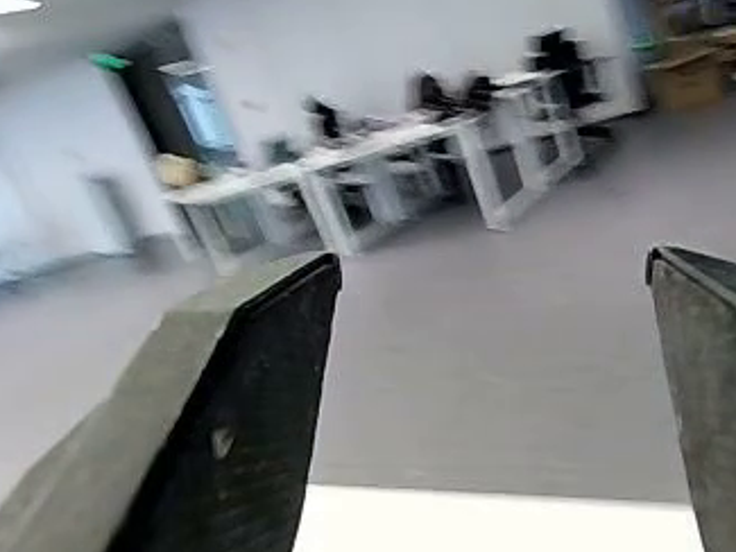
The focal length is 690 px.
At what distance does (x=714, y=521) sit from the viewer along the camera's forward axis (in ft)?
0.248

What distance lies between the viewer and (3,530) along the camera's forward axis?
6.2cm

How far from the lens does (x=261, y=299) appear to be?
0.080m

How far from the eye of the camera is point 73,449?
0.065 m
